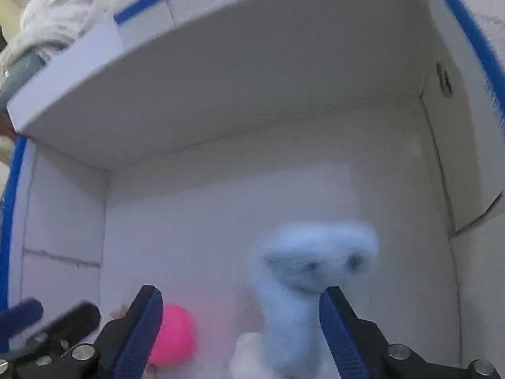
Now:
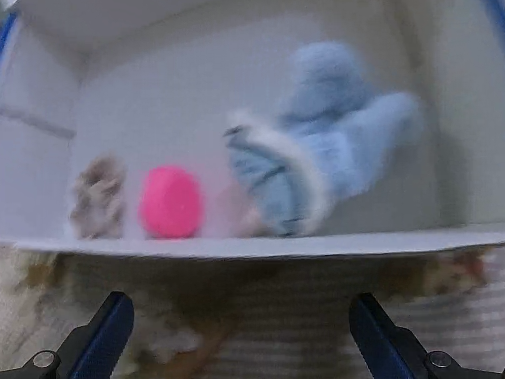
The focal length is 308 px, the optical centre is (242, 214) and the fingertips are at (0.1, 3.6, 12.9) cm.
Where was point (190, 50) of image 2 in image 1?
[215, 189]
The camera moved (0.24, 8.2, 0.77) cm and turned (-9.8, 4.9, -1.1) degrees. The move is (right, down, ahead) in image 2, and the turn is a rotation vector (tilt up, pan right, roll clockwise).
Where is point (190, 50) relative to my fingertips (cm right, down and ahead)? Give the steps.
In image 1: (215, 189)
Lens distortion: too large to triangulate
Depth by eye ≈ 23.6 cm
Right of the camera ≈ -4.5 cm
Down from the camera ≈ -14.1 cm
Offset = (right, down, depth) − fingertips = (-4.5, -14.1, 23.6) − (0.1, 3.6, 12.9) = (-4.6, -17.7, 10.7) cm
Would the fingertips close on that exact spot? no
